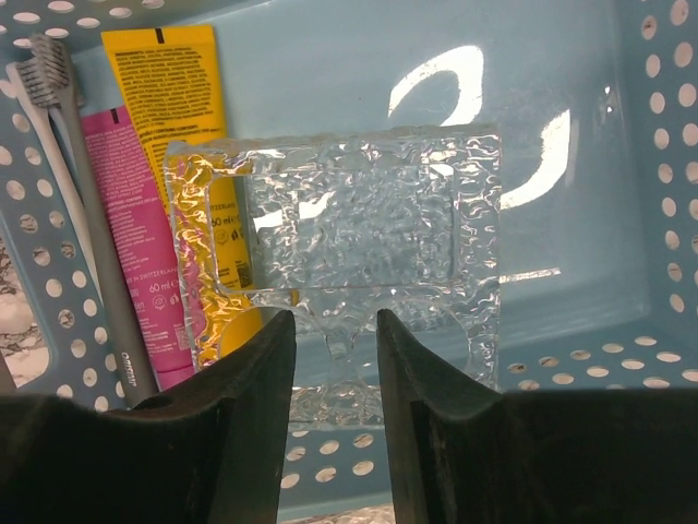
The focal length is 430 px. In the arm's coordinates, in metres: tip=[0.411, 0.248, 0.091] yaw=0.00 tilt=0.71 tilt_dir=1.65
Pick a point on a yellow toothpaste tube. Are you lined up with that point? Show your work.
Yellow toothpaste tube: pixel (166, 68)
Spot straight below the gripper: (347, 291)
Offset right in the picture ≈ -0.078 m
Offset up in the picture ≈ 0.100 m
Picture right, in the arm's axes = (cos(yaw), sin(yaw)) = (cos(0.00), sin(0.00)) = (1.000, 0.000)
Picture up, in the arm's axes = (-sin(yaw), cos(yaw)) = (0.000, 1.000)
Move = offset right * picture right + offset up * picture up = -0.078 * (1.000, 0.000) + 0.100 * (0.000, 1.000) = (-0.078, 0.100) m
Target = tip + move = (0.411, 0.248) + (-0.078, 0.100) = (0.333, 0.348) m
Length of the move = sqrt((-0.078)^2 + 0.100^2) = 0.127 m
Lined up (within 0.02 m)? 0.127 >= 0.02, so no
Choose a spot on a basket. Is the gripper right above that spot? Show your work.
Basket: pixel (585, 84)
Spot straight below the gripper: (347, 291)
Offset right in the picture ≈ 0.110 m
Offset up in the picture ≈ 0.093 m
Picture right, in the arm's axes = (cos(yaw), sin(yaw)) = (cos(0.00), sin(0.00)) = (1.000, 0.000)
Picture up, in the arm's axes = (-sin(yaw), cos(yaw)) = (0.000, 1.000)
Move = offset right * picture right + offset up * picture up = 0.110 * (1.000, 0.000) + 0.093 * (0.000, 1.000) = (0.110, 0.093) m
Target = tip + move = (0.411, 0.248) + (0.110, 0.093) = (0.521, 0.341) m
Length of the move = sqrt(0.110^2 + 0.093^2) = 0.144 m
Lined up (within 0.02 m)? 0.144 >= 0.02, so no
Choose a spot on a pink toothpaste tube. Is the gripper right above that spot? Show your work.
Pink toothpaste tube: pixel (139, 224)
Spot straight below the gripper: (347, 291)
Offset right in the picture ≈ -0.097 m
Offset up in the picture ≈ 0.032 m
Picture right, in the arm's axes = (cos(yaw), sin(yaw)) = (cos(0.00), sin(0.00)) = (1.000, 0.000)
Picture up, in the arm's axes = (-sin(yaw), cos(yaw)) = (0.000, 1.000)
Move = offset right * picture right + offset up * picture up = -0.097 * (1.000, 0.000) + 0.032 * (0.000, 1.000) = (-0.097, 0.032) m
Target = tip + move = (0.411, 0.248) + (-0.097, 0.032) = (0.314, 0.280) m
Length of the move = sqrt((-0.097)^2 + 0.032^2) = 0.102 m
Lined up (within 0.02 m)? 0.102 >= 0.02, so no
